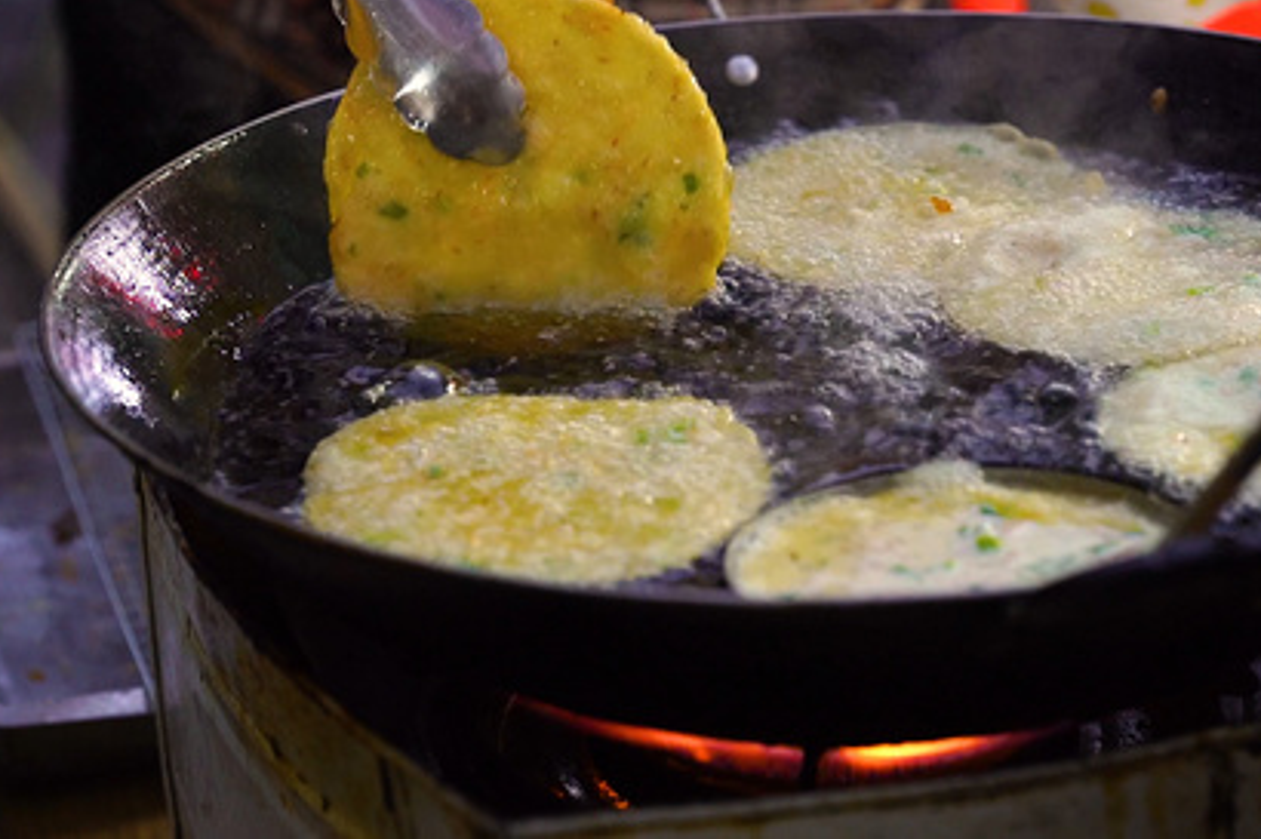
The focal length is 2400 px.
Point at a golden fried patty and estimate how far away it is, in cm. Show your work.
Location: (539, 484)
Edges: (306, 484), (767, 484)
Apparent size = 767 − 306 = 461 px
True size ≈ 14.2 cm
Distance = focal length × true size ÷ apparent size = 2400 × 14.2 ÷ 461 = 73.9 cm
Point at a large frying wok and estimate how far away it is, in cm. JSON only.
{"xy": [721, 643], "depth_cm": 61.4}
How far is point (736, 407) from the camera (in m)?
0.79
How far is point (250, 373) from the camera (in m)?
0.82
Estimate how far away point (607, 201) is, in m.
0.84
